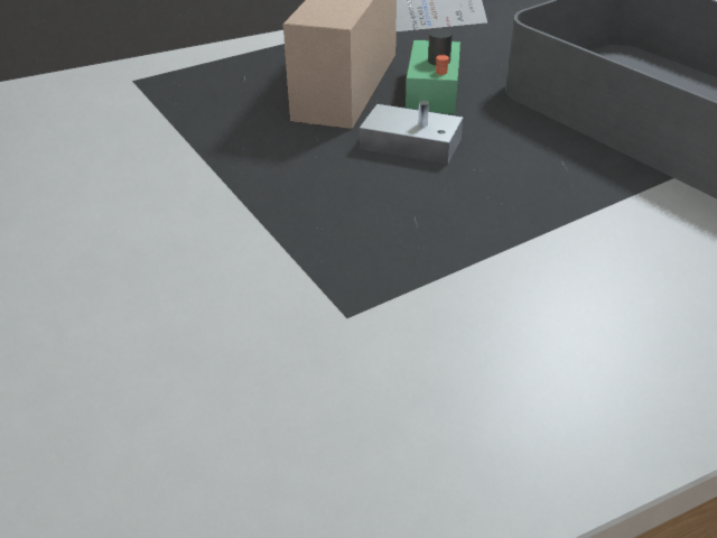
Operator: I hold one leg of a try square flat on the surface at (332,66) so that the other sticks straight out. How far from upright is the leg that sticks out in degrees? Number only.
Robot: 90
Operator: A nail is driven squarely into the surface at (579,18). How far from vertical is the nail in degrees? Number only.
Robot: 90
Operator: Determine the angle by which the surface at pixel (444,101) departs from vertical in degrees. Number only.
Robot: 0
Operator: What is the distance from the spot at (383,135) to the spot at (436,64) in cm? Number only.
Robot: 11
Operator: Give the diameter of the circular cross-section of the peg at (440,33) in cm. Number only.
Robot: 2
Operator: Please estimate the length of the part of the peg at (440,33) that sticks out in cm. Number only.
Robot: 3
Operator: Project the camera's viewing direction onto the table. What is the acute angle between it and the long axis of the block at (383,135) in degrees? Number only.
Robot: 69
